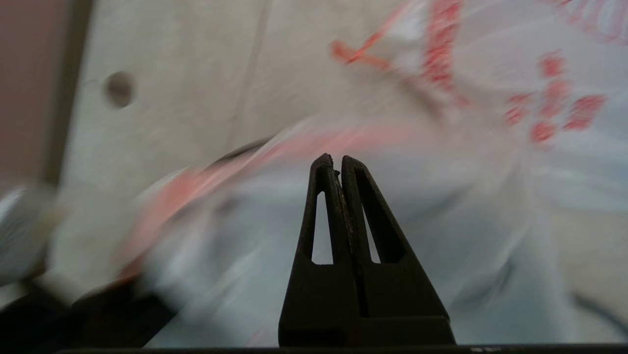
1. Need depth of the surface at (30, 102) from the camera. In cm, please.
The camera is 57.0 cm from the surface at (30, 102).
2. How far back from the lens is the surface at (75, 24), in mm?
It's about 563 mm away.
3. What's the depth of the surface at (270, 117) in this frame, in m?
That's 0.477 m.
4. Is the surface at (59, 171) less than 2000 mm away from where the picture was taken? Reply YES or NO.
YES
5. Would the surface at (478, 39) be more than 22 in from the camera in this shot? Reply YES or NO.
NO
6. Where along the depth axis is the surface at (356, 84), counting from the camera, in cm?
Somewhere near 44.4 cm.
